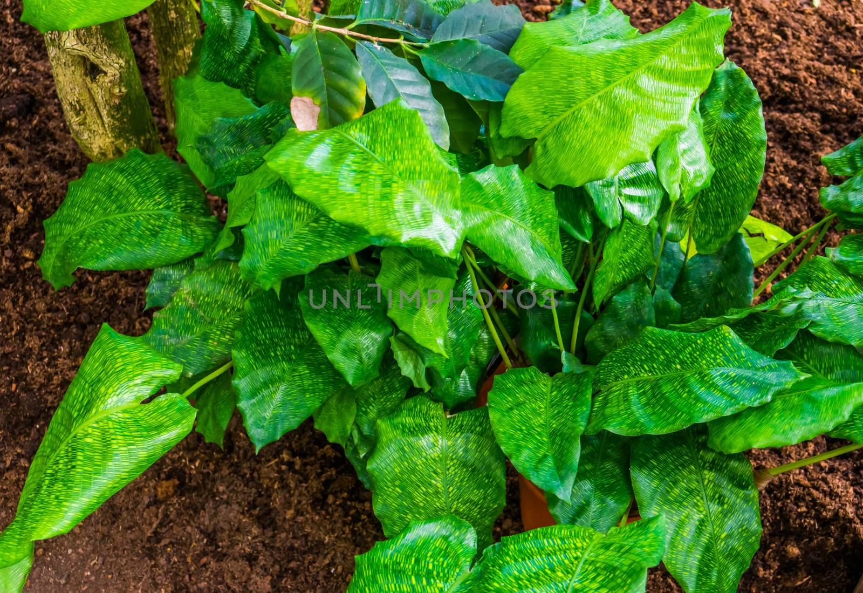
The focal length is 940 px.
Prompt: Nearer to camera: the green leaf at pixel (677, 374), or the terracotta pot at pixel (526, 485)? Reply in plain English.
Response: Between the terracotta pot at pixel (526, 485) and the green leaf at pixel (677, 374), the nearer to the camera turns out to be the green leaf.

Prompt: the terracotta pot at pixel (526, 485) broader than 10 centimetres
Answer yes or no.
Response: Yes

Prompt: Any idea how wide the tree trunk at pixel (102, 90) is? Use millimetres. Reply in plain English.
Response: From the image, the width of the tree trunk at pixel (102, 90) is estimated at 88 millimetres.

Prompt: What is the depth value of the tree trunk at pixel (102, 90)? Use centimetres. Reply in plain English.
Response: From the viewpoint of this photo, the tree trunk at pixel (102, 90) is 99.7 centimetres away.

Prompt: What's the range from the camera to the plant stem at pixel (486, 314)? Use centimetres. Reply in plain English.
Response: The depth of the plant stem at pixel (486, 314) is 87.7 centimetres.

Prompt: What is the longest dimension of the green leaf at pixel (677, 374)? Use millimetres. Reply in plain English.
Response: Along its longest axis, the green leaf at pixel (677, 374) measures 161 millimetres.

